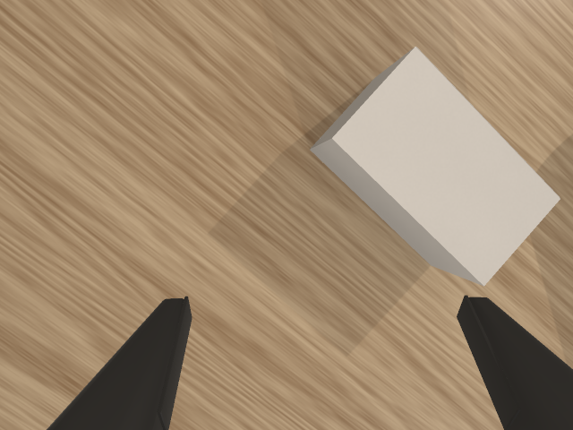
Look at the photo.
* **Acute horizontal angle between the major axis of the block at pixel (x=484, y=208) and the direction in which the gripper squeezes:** 43°
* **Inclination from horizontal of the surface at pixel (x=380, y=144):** 0°
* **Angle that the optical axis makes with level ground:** 82°
